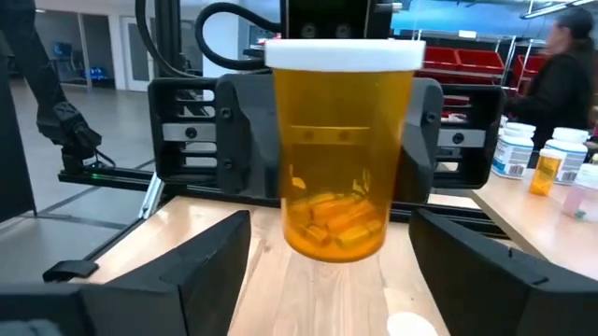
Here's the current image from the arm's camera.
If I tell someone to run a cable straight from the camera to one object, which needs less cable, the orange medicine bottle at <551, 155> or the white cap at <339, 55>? the white cap
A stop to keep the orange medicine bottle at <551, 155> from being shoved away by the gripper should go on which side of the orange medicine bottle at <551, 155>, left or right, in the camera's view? right
